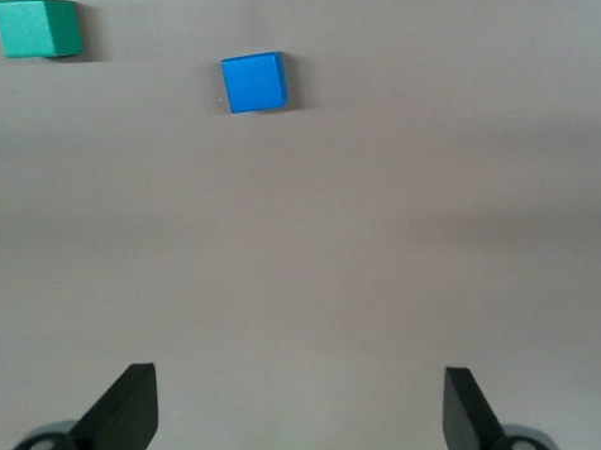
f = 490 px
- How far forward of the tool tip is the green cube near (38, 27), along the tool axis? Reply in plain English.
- The forward distance from the fingertips along the gripper's axis to the green cube near (38, 27) is 0.30 m.
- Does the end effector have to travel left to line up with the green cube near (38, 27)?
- yes
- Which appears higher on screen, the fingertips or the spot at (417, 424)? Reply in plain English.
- The fingertips are higher in the image.
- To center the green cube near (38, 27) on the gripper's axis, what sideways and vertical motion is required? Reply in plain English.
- The sideways and vertical offset from the gripper's axis to the green cube near (38, 27) is 0.26 m to the left and 0.18 m up.
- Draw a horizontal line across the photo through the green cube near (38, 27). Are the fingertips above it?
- No.
